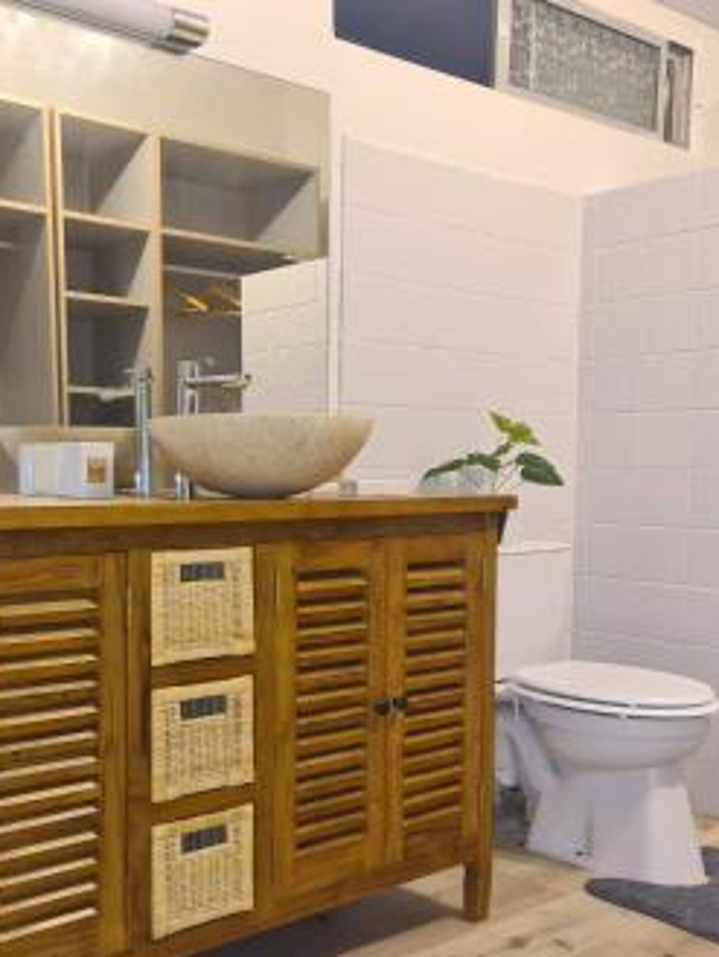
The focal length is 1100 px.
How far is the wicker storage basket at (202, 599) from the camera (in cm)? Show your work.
Edges: (202, 549), (202, 659)
Physical span ≈ 17.4 cm
Span in pixels = 659 − 549 = 110 px
Depth = focal length × physical span / span in pixels = 1100 × 17.4 / 110 = 174.0 cm
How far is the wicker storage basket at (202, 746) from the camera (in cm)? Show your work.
Edges: (201, 683), (201, 792)
Physical span ≈ 17.5 cm
Span in pixels = 792 − 683 = 109 px
Depth = focal length × physical span / span in pixels = 1100 × 17.5 / 109 = 176.6 cm
